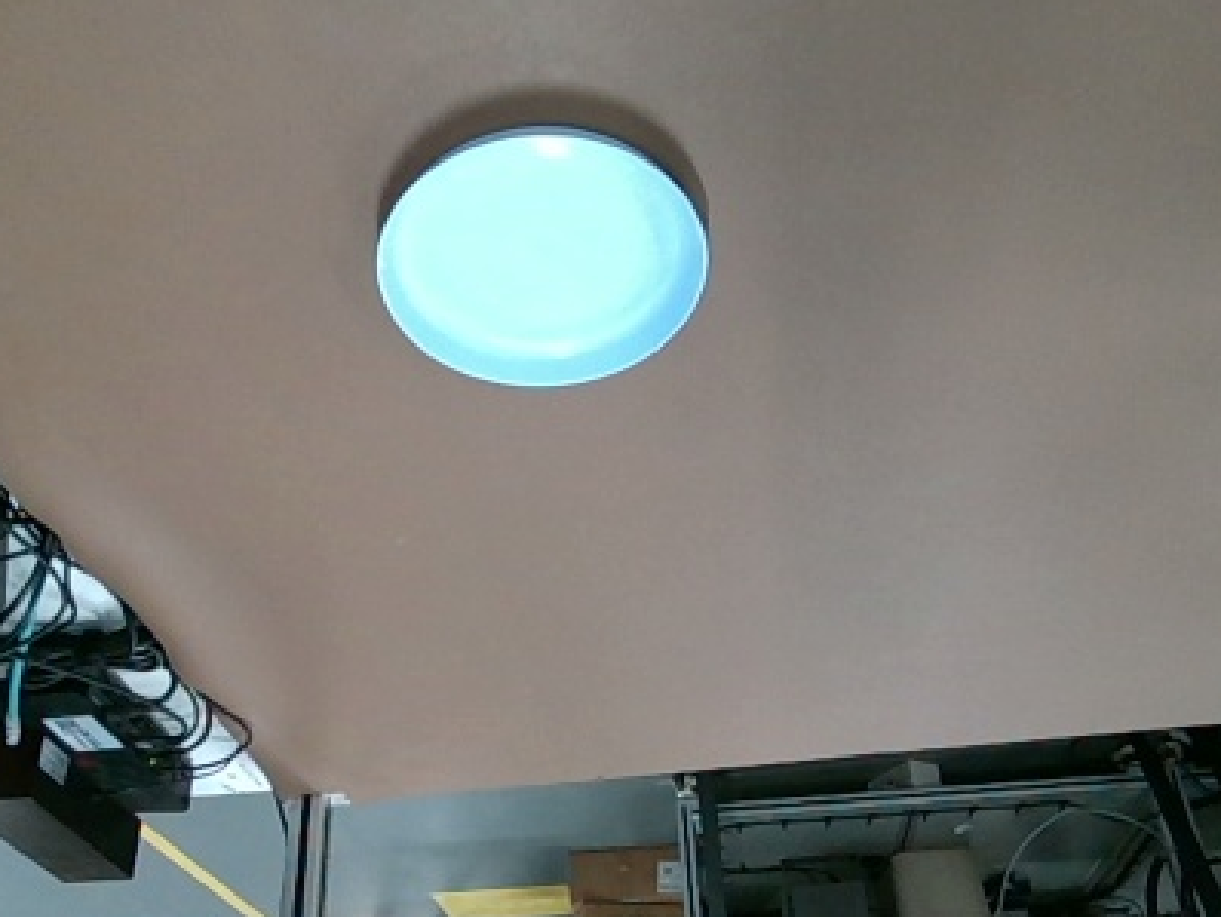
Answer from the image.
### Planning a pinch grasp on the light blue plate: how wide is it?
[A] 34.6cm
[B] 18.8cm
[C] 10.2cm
[B] 18.8cm

